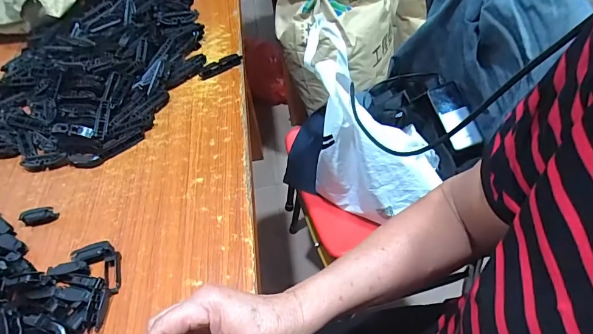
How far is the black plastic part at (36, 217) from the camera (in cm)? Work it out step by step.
Edges: (20, 221), (58, 213)
True size ≈ 5.5 cm
Size in pixels = sqrt((58 - 20)^2 + (221 - 213)^2) = 39 px
Focal length ≈ 370 px
Depth = focal length * true size / size in pixels = 370 * 5.5 / 39 = 52.2 cm
